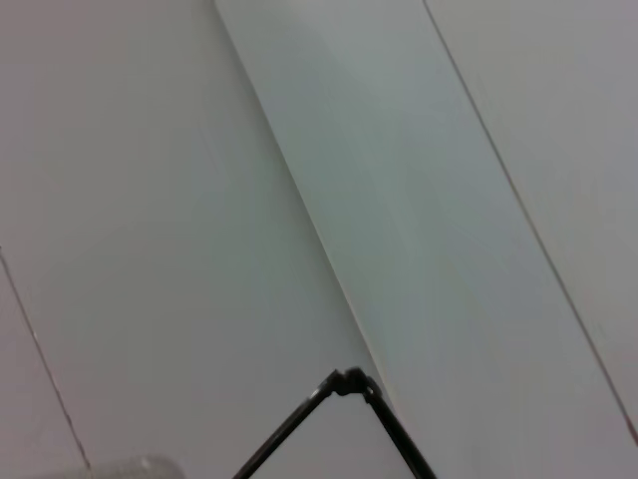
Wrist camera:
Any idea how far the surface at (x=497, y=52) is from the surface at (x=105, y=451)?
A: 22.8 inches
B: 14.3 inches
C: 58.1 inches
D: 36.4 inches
A
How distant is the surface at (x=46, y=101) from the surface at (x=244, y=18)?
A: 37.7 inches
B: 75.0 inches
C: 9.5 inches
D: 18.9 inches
C
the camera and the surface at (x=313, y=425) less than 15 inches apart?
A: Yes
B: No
B
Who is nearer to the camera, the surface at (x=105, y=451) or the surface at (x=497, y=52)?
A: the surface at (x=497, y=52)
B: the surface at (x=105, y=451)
A
